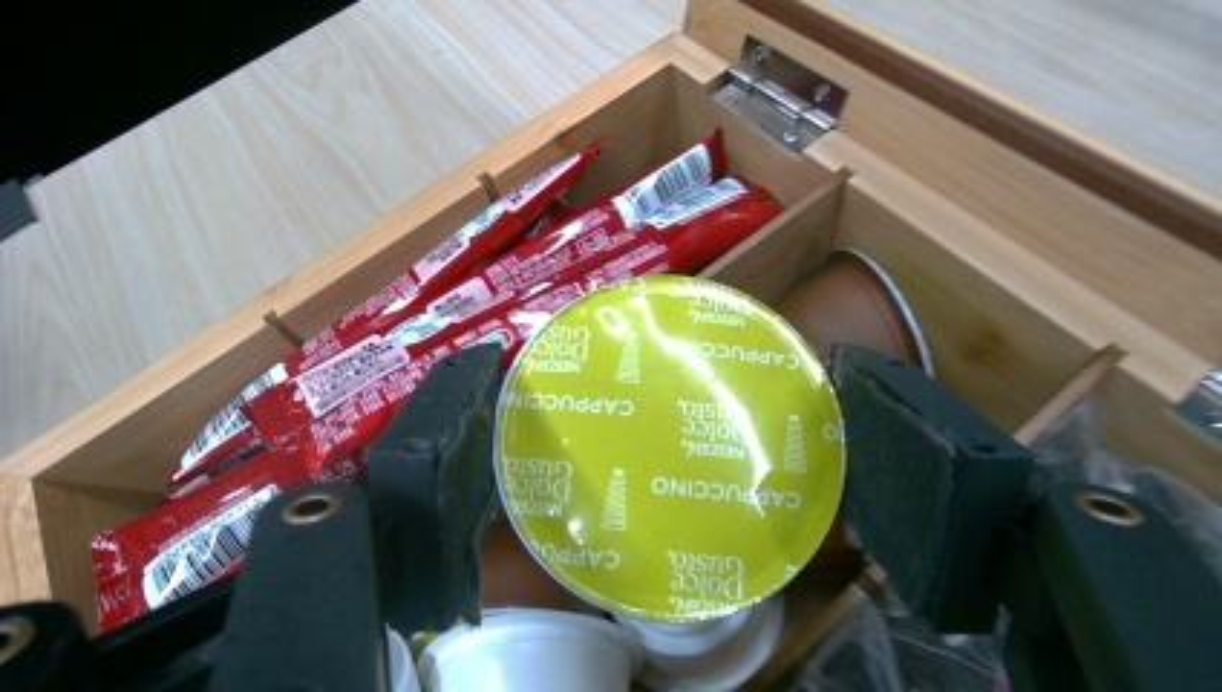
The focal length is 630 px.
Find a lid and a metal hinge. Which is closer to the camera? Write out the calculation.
Lid: pixel (672, 428), depth ≈ 8.1 cm
Metal hinge: pixel (773, 93), depth ≈ 17.7 cm
Depths: 8.1 < 17.7
Closer: lid
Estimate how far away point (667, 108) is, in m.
0.199
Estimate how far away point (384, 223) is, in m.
0.177
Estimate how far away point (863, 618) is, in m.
0.113
